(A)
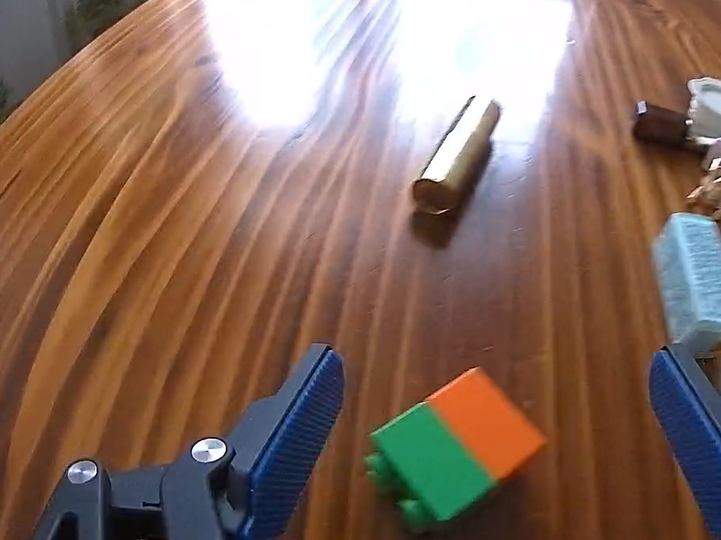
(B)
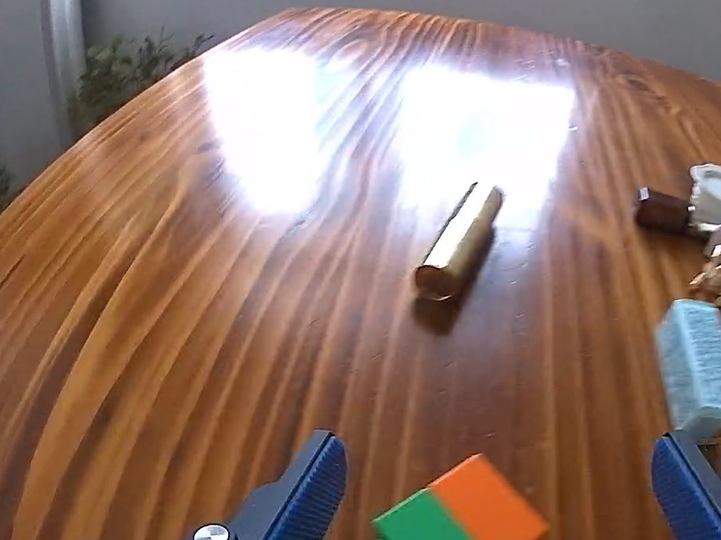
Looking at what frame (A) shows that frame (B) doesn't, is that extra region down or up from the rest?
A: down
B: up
A
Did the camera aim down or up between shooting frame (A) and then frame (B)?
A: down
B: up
B
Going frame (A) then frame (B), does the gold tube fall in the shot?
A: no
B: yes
B
